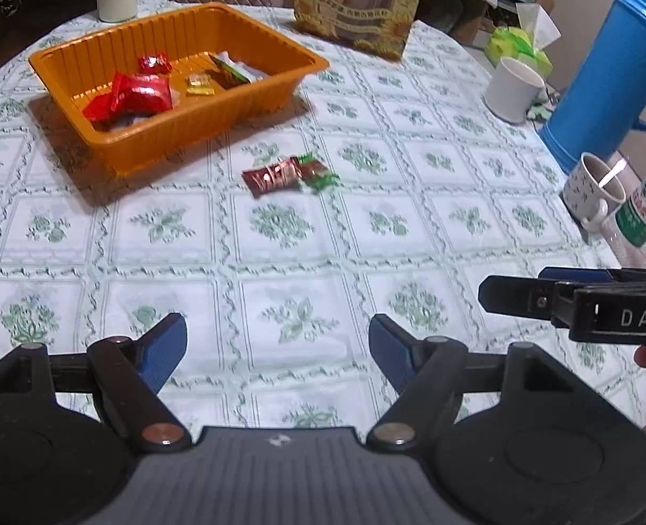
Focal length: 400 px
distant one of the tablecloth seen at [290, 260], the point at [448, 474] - the tablecloth seen at [290, 260]
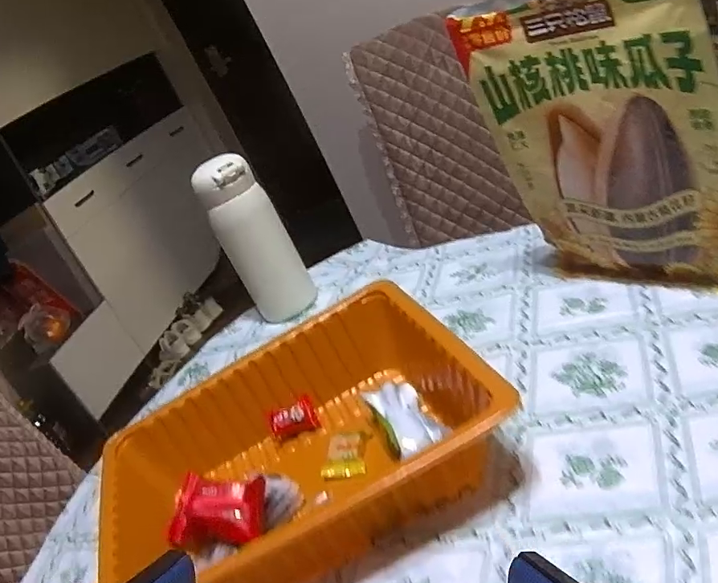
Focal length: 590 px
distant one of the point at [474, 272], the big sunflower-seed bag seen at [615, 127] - the point at [474, 272]
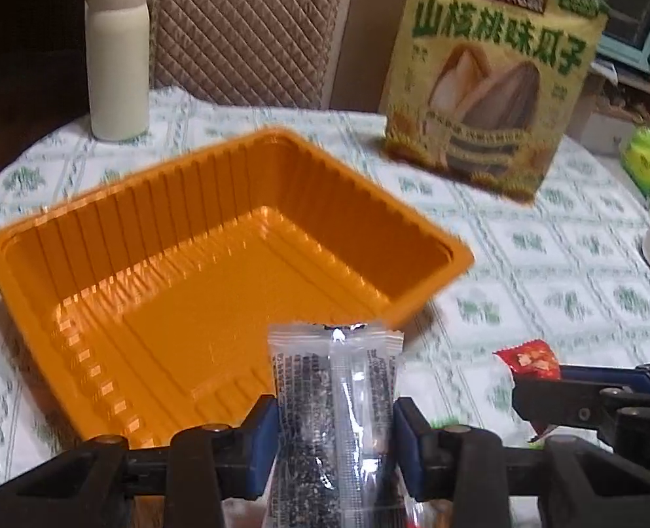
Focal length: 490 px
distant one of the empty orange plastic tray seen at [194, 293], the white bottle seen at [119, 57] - the white bottle
